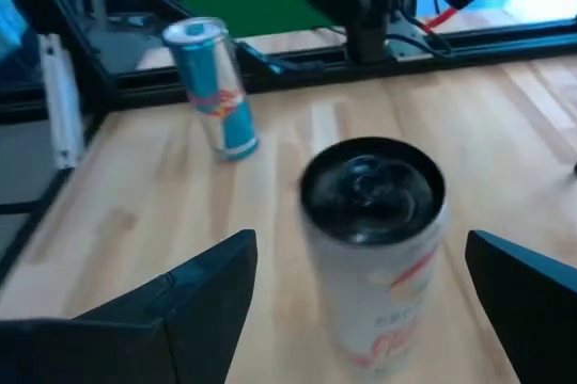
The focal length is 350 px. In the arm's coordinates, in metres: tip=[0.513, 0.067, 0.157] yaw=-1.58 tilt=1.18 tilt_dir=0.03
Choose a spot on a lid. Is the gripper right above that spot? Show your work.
Lid: pixel (372, 186)
Spot straight below the gripper: (372, 264)
Gap right in the picture ≈ 0.002 m
Gap up in the picture ≈ 0.029 m
Picture right, in the arm's axes = (cos(yaw), sin(yaw)) = (cos(-1.58), sin(-1.58)) = (-0.009, -1.000)
Picture up, in the arm's axes = (-sin(yaw), cos(yaw)) = (1.000, -0.009)
Move = gap right × picture right + gap up × picture up = 0.002 × (-0.009, -1.000) + 0.029 × (1.000, -0.009) = (0.029, -0.002) m
New position = tip + move = (0.513, 0.067) + (0.029, -0.002) = (0.542, 0.065) m
Distance to move = √(0.029² + (-0.002)²) = 0.029 m
Lined up (within 0.02 m)? 0.029 ≥ 0.02, so no
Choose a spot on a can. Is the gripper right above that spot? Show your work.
Can: pixel (196, 36)
Spot straight below the gripper: (372, 264)
Gap right in the picture ≈ -0.132 m
Gap up in the picture ≈ 0.237 m
Picture right, in the arm's axes = (cos(yaw), sin(yaw)) = (cos(-1.58), sin(-1.58)) = (-0.009, -1.000)
Picture up, in the arm's axes = (-sin(yaw), cos(yaw)) = (1.000, -0.009)
Move = gap right × picture right + gap up × picture up = -0.132 × (-0.009, -1.000) + 0.237 × (1.000, -0.009) = (0.238, 0.130) m
New position = tip + move = (0.513, 0.067) + (0.238, 0.130) = (0.751, 0.197) m
Distance to move = √(0.238² + 0.130²) = 0.271 m
Lined up (within 0.02 m)? 0.271 ≥ 0.02, so no
